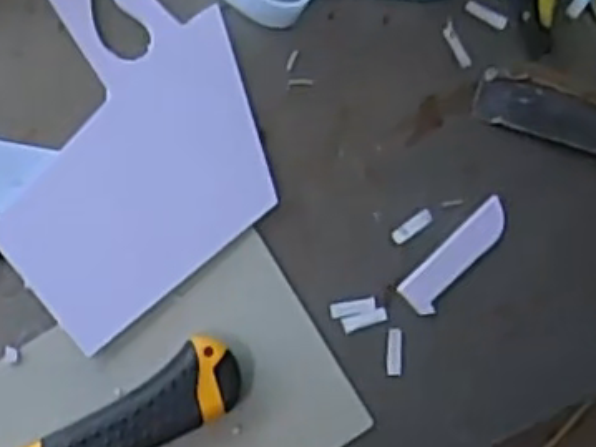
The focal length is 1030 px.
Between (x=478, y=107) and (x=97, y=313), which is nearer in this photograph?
(x=97, y=313)

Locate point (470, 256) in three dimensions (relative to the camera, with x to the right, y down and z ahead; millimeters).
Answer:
(97, 19, 597)

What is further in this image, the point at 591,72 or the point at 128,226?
the point at 591,72

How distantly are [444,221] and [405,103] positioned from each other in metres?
0.07

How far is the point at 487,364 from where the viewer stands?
0.60 metres

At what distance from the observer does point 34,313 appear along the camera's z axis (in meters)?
0.54

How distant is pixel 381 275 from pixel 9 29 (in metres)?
0.25

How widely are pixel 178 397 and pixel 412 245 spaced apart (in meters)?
0.16

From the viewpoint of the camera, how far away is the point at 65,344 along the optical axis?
54.1 centimetres

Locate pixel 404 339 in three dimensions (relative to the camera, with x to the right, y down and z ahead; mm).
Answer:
(59, 65, 586)

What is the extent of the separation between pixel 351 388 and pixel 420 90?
174mm

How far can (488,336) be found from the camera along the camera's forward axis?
598 millimetres

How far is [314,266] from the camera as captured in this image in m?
0.58

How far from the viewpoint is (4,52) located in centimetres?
54.9

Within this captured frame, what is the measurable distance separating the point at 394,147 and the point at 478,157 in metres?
0.05

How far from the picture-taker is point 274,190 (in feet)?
1.88

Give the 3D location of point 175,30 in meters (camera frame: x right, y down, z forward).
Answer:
(-0.068, -0.107, 0.566)

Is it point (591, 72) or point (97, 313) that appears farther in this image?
point (591, 72)

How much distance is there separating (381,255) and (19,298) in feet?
0.66

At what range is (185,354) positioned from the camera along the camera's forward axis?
0.54m

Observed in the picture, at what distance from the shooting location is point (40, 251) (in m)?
0.54
